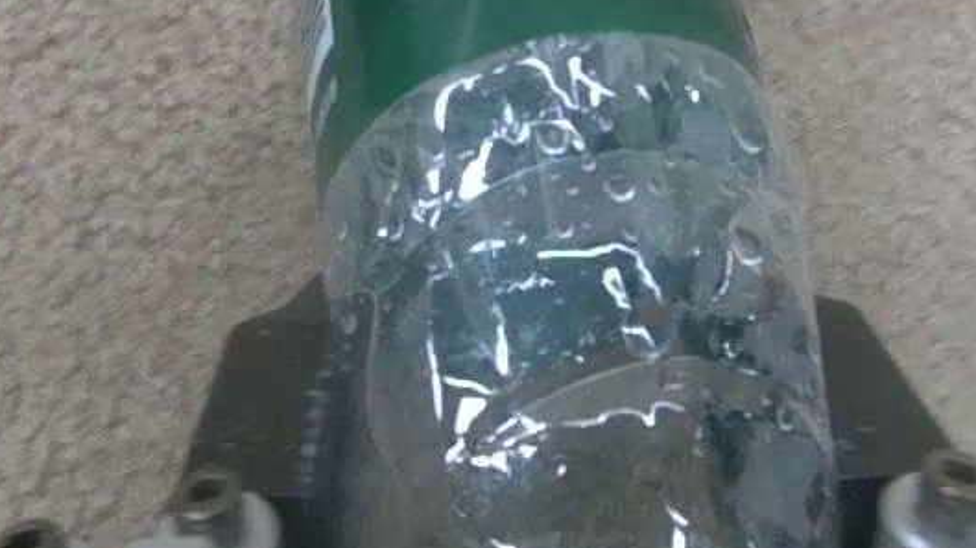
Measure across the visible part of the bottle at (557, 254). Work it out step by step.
Real size ≈ 5.6 cm
Edge pixels: (323, 282), (801, 226)
Size in pixels = √((801 - 323)² + (282 - 226)²) = 481 px
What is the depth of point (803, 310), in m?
0.098
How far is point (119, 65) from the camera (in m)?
0.150
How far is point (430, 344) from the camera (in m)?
0.095
